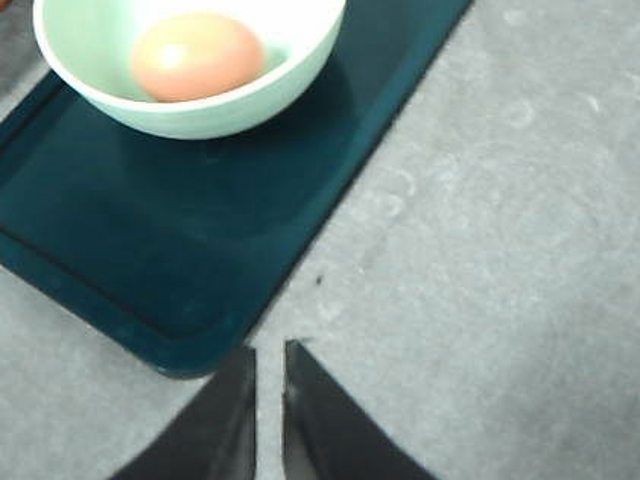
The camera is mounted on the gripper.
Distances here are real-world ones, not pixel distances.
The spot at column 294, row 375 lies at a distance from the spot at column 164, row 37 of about 211 mm.
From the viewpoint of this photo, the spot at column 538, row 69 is 320 mm away.
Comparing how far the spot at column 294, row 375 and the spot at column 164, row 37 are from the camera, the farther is the spot at column 164, row 37.
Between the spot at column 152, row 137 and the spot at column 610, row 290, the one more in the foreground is the spot at column 610, row 290.
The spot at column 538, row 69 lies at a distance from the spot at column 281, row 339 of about 171 mm.
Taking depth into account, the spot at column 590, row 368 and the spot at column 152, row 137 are 207 mm apart.
